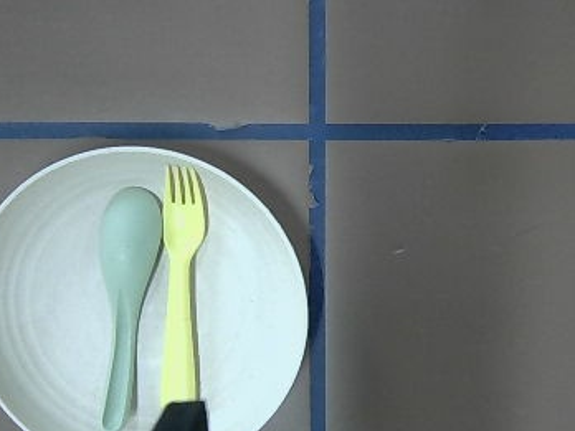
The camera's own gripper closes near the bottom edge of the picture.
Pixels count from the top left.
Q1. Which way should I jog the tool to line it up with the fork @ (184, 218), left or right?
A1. Left

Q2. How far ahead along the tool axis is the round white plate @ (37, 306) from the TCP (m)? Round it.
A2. 0.30 m

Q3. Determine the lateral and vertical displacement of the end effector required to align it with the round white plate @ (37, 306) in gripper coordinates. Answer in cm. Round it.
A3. 23 cm to the left, 7 cm down

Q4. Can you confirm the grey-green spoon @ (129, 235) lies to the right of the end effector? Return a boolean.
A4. False

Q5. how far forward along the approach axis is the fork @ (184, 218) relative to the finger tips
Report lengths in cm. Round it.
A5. 29 cm

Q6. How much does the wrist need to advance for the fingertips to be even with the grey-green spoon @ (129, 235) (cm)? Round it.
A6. 29 cm

